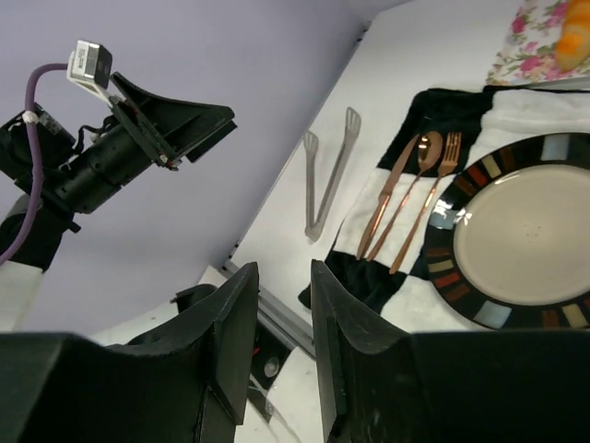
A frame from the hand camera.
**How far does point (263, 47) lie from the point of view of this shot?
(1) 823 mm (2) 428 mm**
1

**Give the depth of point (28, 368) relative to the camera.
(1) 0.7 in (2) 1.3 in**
2

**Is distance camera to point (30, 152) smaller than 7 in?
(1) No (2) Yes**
1

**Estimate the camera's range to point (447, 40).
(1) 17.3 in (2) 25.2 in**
2

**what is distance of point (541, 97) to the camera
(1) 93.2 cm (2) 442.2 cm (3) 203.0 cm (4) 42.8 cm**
4

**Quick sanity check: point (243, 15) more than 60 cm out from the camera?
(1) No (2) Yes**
2

